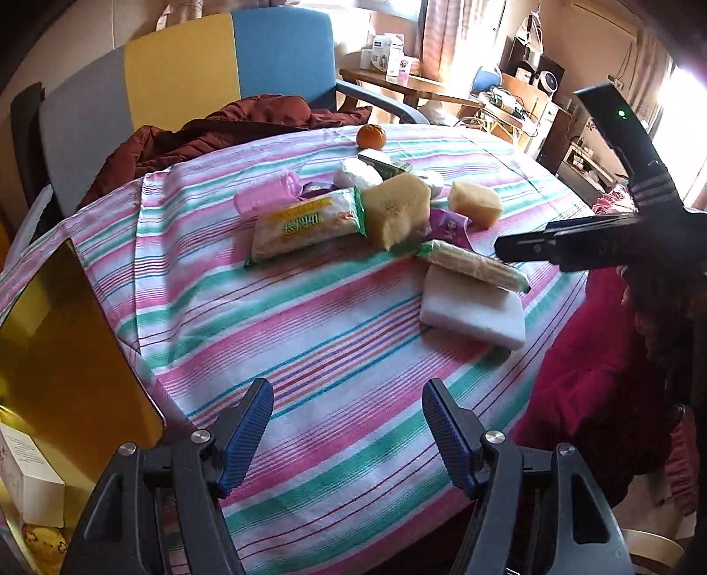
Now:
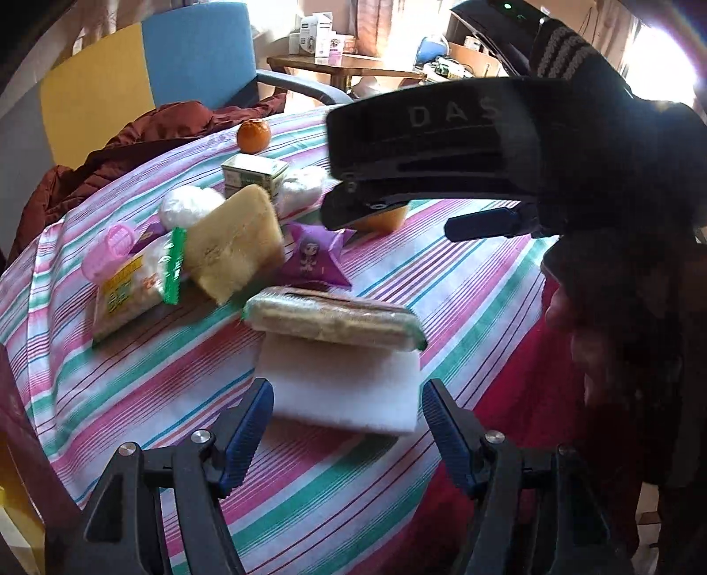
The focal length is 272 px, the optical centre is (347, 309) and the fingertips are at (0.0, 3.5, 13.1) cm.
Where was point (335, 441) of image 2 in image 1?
[474, 348]
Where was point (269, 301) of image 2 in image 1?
[444, 245]
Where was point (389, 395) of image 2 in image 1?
[509, 319]
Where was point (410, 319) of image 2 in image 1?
[520, 273]
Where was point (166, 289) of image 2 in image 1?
[360, 224]
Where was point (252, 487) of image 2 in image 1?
[420, 379]
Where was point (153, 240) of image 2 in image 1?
[334, 191]
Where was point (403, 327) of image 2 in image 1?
[517, 276]
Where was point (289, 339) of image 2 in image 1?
[450, 274]
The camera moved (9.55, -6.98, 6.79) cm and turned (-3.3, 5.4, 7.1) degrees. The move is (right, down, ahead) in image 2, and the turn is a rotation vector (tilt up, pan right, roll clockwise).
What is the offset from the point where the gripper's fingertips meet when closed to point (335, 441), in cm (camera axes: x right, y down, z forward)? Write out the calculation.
Match in image 1: (474, 348)
Lens distortion: small
Corrected for the turn = (474, 348) rotated by (3.3, -5.4, -7.1) degrees = (446, 317)
Parallax in y = 317 - 441 = -124 px
Pixels from centre = 317 - 309 = 8 px
Depth = (focal length * move down - pixels from centre * move ahead) / parallax = (272 * (-6.98) - 8 * 6.79) / (-124) = (-1898.56 - 54.32) / (-124) = -1952.88 / (-124) = 15.7 cm
Right of the camera ~ -0.7 cm
Down from the camera ~ 8.3 cm
Offset = (right, down, depth) - fingertips = (-0.7, 8.3, 15.7) - (0.0, 3.5, 13.1) = (-0.7, 4.8, 2.6) cm
Would the fingertips close on that exact spot? no
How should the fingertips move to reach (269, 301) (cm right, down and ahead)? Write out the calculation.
Match in image 1: (444, 245)
Lens distortion: too large to triangulate
Estimated depth ~ 14.7 cm
Right of the camera = (x - centre x) * depth / focal length = (269 - 347) * 14.7 / 272 = -4.2 cm
Down from the camera = (y - centre y) * depth / focal length = (301 - 309) * 14.7 / 272 = -0.4 cm
Offset = (right, down, depth) - fingertips = (-4.2, -0.4, 14.7) - (0.0, 3.5, 13.1) = (-4.2, -3.9, 1.6) cm
Would the fingertips close on that exact spot? no
